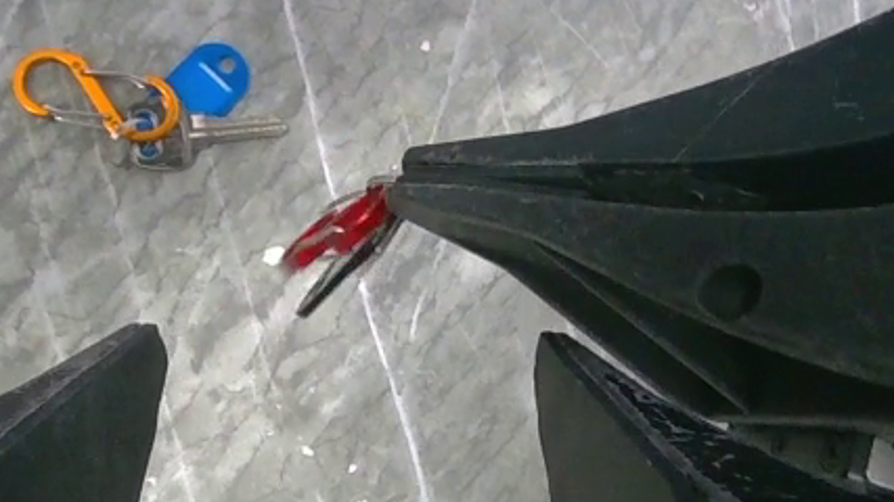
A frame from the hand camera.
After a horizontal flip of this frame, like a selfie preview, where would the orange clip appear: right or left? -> Right.
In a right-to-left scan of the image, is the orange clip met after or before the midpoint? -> After.
